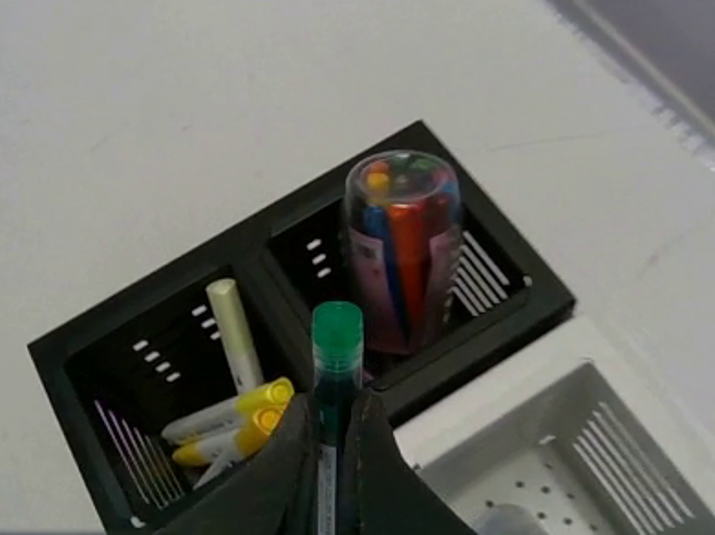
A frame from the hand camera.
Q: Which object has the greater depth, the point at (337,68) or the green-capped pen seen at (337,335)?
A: The point at (337,68).
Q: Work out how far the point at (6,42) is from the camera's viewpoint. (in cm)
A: 56.8 cm.
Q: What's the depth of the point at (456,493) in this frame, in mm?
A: 329 mm.
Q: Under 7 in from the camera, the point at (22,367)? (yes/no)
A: No.
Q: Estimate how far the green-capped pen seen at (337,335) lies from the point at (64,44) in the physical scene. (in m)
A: 0.513 m.
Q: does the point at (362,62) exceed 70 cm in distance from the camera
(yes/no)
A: No.
